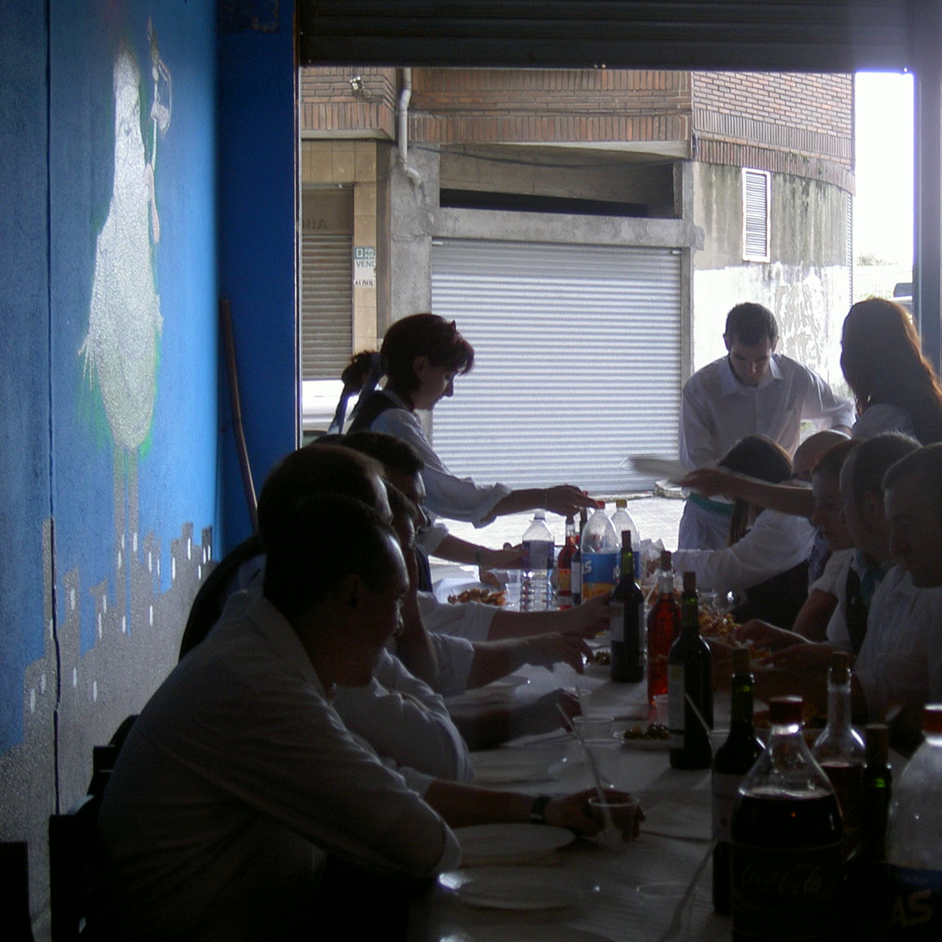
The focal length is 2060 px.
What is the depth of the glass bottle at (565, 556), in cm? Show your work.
Edge pixels: (570, 514), (562, 609)
Actual size ≈ 27.5 cm
Apparent size = sqrt((570 - 562)^2 + (609 - 514)^2) = 95 px
Distance = focal length * actual size / apparent size = 2060 * 27.5 / 95 = 596.3 cm
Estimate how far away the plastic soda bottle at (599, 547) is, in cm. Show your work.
Edge pixels: (599, 507), (599, 595)
Actual size ≈ 25.2 cm
Apparent size = 595 - 507 = 88 px
Distance = focal length * actual size / apparent size = 2060 * 25.2 / 88 = 589.9 cm
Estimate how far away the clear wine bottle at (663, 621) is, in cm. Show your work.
Edge pixels: (663, 550), (663, 694)
Actual size ≈ 30.6 cm
Apparent size = 694 - 550 = 144 px
Distance = focal length * actual size / apparent size = 2060 * 30.6 / 144 = 437.8 cm
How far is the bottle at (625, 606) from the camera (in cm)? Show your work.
Edge pixels: (627, 530), (627, 682)
Actual size ≈ 34.8 cm
Apparent size = 682 - 530 = 152 px
Distance = focal length * actual size / apparent size = 2060 * 34.8 / 152 = 471.6 cm
